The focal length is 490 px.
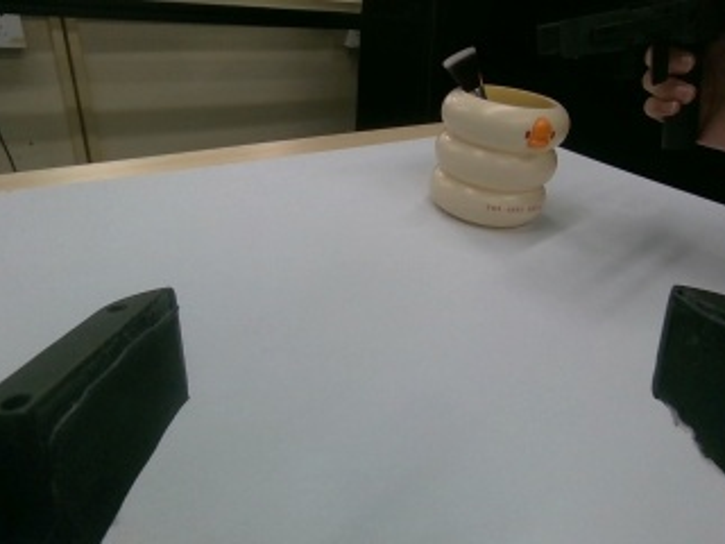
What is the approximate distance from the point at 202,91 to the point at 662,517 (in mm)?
1606

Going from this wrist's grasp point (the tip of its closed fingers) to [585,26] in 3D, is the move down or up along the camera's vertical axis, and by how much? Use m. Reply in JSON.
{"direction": "up", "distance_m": 0.161}

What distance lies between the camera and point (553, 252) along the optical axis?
378 mm

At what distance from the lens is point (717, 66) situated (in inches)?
13.97

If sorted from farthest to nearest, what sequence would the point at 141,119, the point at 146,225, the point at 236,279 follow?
the point at 141,119 → the point at 146,225 → the point at 236,279

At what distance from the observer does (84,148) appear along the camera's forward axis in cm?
138.7

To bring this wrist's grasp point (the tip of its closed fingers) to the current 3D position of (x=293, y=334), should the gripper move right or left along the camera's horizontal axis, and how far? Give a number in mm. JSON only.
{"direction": "left", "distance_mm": 49}

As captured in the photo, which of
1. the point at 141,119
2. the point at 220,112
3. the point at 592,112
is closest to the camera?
the point at 592,112

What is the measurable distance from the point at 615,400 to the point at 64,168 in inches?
19.32

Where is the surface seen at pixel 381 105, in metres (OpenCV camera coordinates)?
(0.058, -0.503, 1.480)

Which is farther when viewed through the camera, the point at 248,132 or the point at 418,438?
the point at 248,132

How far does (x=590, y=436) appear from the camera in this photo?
222mm

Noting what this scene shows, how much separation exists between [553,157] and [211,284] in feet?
0.915

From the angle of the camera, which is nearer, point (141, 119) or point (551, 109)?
point (551, 109)

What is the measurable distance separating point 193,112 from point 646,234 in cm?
143.0

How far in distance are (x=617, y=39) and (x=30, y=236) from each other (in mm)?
395

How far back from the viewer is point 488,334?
0.280 metres

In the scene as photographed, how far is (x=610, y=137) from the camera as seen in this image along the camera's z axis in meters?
1.039

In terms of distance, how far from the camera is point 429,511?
7.19 inches

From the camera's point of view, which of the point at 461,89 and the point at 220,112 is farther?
the point at 220,112

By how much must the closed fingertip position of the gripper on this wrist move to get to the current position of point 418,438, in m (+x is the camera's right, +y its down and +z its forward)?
(0.012, 0.065, 0.099)

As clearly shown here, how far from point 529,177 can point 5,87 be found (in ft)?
4.444

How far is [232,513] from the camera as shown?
0.174 metres

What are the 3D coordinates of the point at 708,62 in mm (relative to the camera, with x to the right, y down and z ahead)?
(256, -156, 358)

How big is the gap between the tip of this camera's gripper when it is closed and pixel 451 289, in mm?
210

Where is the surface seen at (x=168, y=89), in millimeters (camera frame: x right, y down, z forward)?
(-576, -543, 1458)

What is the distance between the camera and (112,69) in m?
1.343
